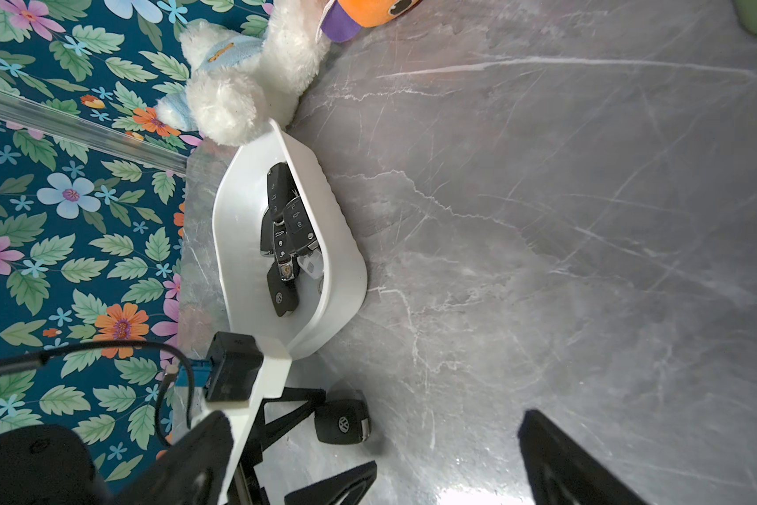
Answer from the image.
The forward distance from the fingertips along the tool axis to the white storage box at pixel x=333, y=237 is 6.7 inches.
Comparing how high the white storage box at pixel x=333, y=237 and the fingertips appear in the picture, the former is higher.
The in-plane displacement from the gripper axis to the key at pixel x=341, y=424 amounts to 0.8 inches to the left and 6.1 inches down.
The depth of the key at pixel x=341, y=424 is 10.5 inches.
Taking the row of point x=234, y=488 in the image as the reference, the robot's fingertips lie above it.
